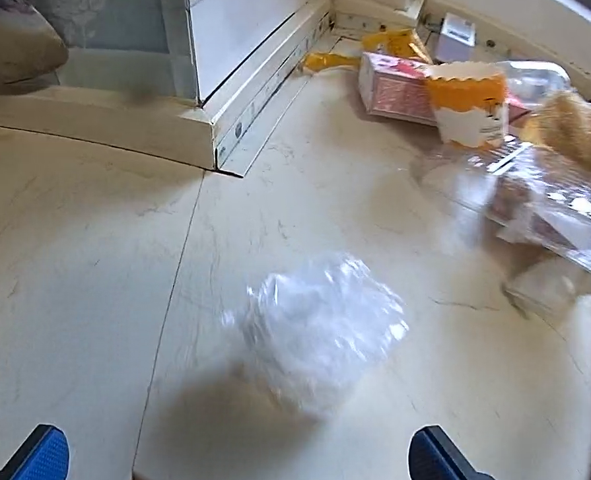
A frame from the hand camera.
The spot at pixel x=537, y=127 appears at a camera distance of 24.6 centimeters.
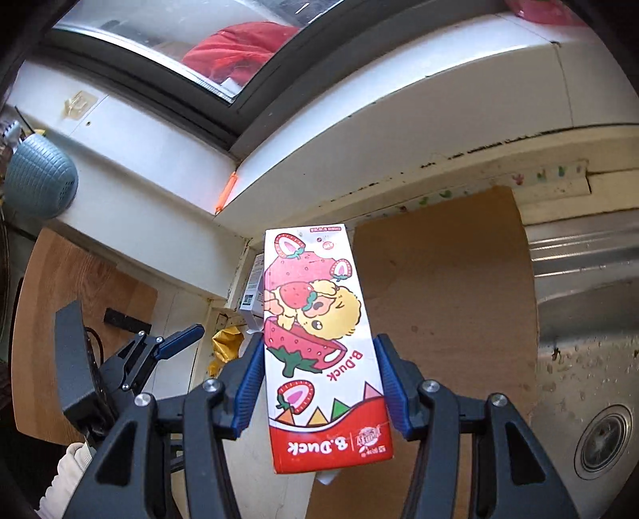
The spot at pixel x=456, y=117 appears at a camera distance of 12.8 centimeters.
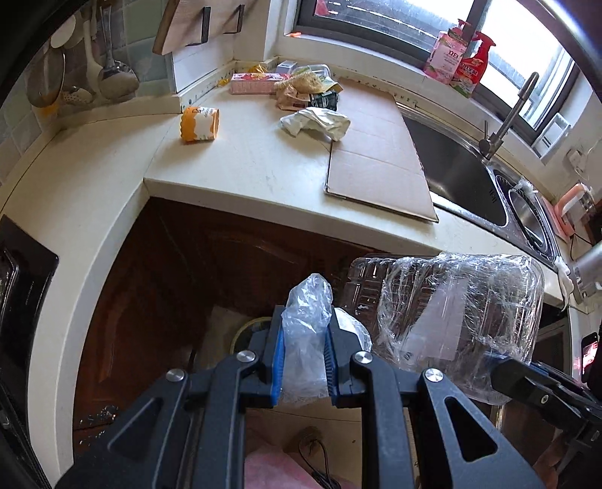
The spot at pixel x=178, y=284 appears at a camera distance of 51.7 centimeters.
